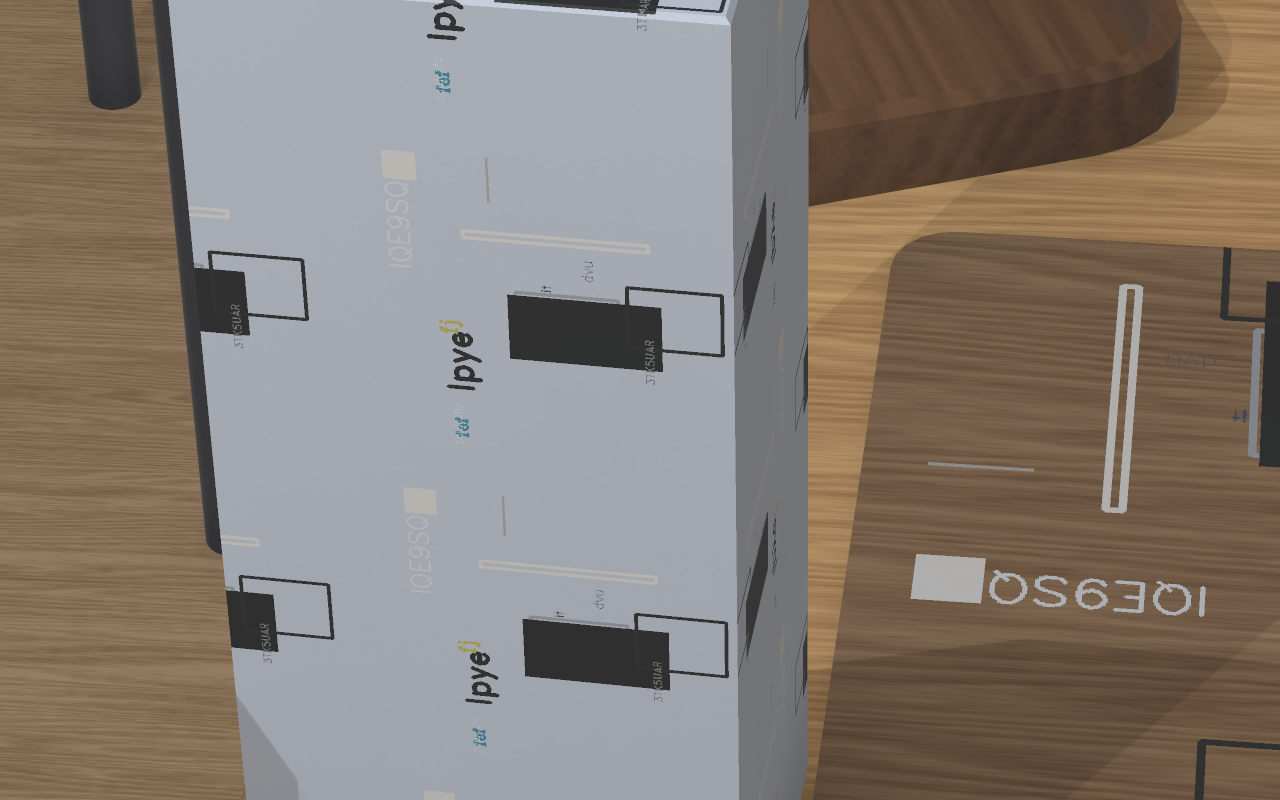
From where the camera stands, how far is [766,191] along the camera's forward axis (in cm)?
66.9

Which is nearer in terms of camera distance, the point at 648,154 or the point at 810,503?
the point at 648,154

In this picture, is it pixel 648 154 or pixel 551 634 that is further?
pixel 551 634

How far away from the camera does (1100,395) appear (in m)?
0.870

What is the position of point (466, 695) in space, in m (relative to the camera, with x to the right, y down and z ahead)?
(-0.026, 0.044, 0.697)

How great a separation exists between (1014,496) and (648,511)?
0.190 metres

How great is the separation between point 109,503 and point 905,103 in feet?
4.452

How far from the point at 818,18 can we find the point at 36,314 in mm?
1428

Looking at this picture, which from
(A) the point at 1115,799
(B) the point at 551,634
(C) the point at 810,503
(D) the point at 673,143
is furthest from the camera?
(C) the point at 810,503

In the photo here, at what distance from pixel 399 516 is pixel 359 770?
51mm

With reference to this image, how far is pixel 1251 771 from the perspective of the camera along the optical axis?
789 millimetres

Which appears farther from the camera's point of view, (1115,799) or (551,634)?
(1115,799)

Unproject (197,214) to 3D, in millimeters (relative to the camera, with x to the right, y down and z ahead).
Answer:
(-61, -26, 651)

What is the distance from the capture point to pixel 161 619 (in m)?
2.168

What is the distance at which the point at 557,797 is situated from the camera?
2.319ft

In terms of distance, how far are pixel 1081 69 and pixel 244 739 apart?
0.932 feet

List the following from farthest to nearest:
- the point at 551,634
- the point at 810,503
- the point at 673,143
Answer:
1. the point at 810,503
2. the point at 551,634
3. the point at 673,143

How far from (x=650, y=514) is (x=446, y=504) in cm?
3.0

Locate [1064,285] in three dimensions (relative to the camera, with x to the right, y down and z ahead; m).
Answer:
(0.080, -0.022, 0.897)

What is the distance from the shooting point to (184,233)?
6.866 ft

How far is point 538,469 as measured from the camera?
668 millimetres

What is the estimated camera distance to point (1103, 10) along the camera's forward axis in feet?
3.174

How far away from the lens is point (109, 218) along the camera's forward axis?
241.8 cm
